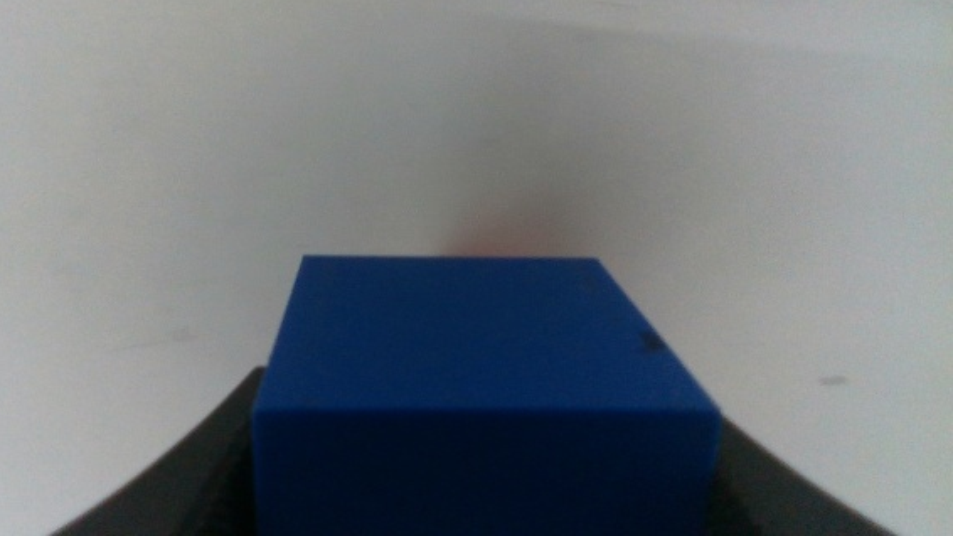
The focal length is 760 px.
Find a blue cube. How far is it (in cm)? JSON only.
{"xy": [484, 407], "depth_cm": 10.8}
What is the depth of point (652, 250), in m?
0.292
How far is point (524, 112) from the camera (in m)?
0.295
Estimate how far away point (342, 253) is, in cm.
30.0
